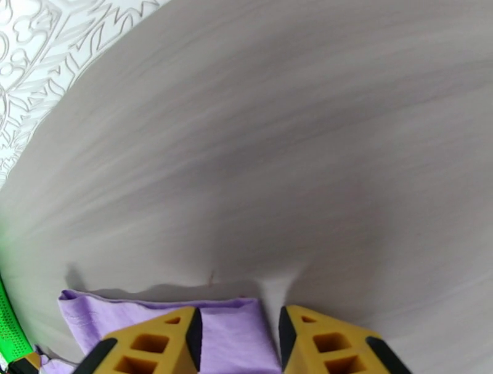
To center the purple cloth at [236, 343] on the tool axis, the gripper moves 0.6 cm left and 2.6 cm down.
